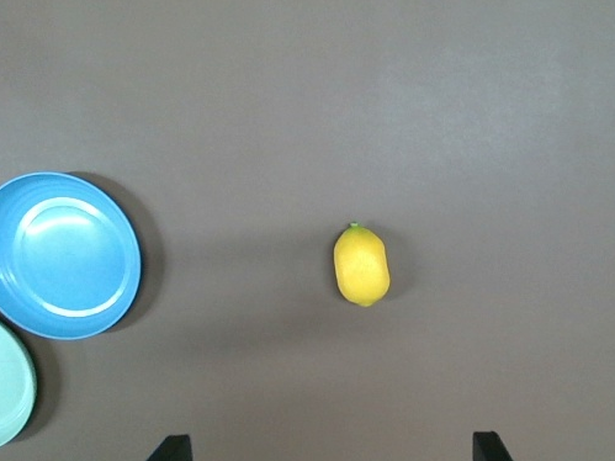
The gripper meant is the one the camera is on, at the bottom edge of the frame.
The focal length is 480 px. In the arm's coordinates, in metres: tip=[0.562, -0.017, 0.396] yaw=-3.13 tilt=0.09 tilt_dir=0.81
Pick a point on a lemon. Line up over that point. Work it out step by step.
Lemon: pixel (360, 257)
Going straight down, the gripper lands at: (371, 264)
Gap right in the picture: about -0.011 m
Gap up in the picture: about 0.008 m
Picture right, in the arm's axes = (cos(yaw), sin(yaw)) = (cos(-3.13), sin(-3.13)) = (-1.000, -0.012)
Picture up, in the arm's axes = (-sin(yaw), cos(yaw)) = (0.012, -1.000)
Move = gap right * picture right + gap up * picture up = -0.011 * (-1.000, -0.012) + 0.008 * (0.012, -1.000) = (0.011, -0.008) m
Target = tip + move = (0.562, -0.017) + (0.011, -0.008) = (0.573, -0.025) m
Length of the move = sqrt(0.011^2 + (-0.008)^2) = 0.014 m
Lined up to begin with (within 0.02 m)? 0.014 < 0.02, so yes
